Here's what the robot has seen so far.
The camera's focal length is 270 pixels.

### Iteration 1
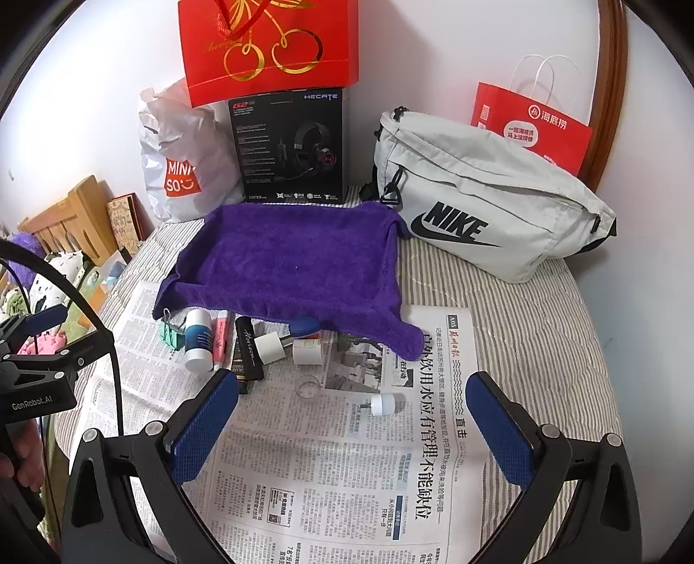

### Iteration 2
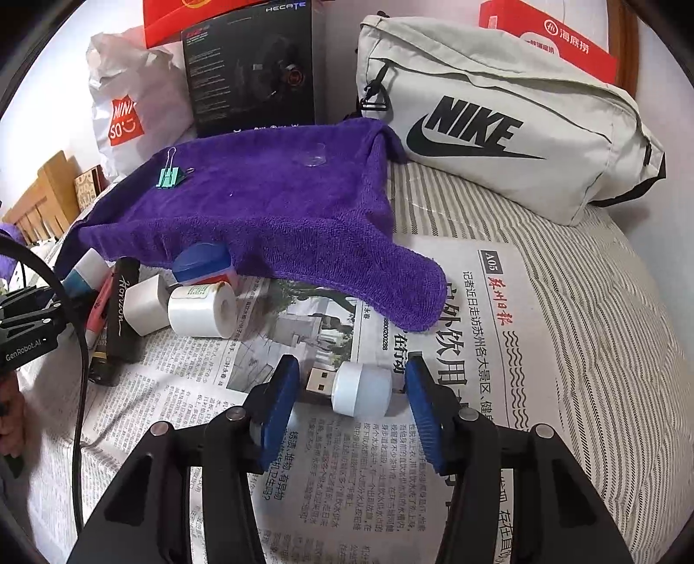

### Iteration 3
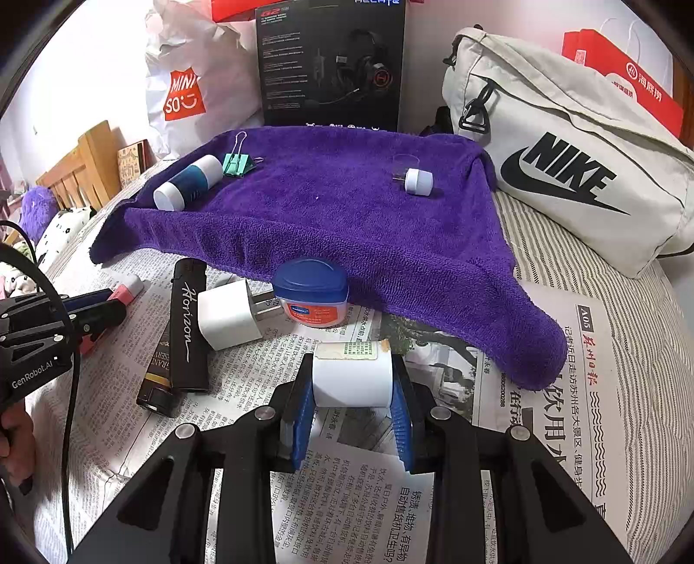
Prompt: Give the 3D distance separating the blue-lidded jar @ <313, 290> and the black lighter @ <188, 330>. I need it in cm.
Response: about 7.0 centimetres

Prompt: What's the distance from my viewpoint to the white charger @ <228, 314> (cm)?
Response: about 11.6 centimetres

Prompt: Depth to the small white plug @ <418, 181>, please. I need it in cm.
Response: about 20.8 centimetres

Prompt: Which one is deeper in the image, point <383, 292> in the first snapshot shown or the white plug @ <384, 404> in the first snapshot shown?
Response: point <383, 292> in the first snapshot shown

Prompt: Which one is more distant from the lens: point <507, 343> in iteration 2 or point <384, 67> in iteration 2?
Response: point <384, 67> in iteration 2

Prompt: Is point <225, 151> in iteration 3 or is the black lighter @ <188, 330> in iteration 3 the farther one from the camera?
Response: point <225, 151> in iteration 3

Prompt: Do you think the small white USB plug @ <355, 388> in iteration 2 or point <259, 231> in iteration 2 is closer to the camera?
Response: the small white USB plug @ <355, 388> in iteration 2

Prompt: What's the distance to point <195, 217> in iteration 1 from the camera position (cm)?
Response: about 48.3 centimetres

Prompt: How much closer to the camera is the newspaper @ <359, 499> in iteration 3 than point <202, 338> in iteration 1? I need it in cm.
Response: 19.1 centimetres

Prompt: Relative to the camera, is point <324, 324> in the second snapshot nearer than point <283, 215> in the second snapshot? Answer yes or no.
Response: yes

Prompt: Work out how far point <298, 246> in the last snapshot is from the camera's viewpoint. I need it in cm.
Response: about 13.6 centimetres

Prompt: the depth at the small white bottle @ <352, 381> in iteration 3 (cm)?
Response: about 9.9 centimetres

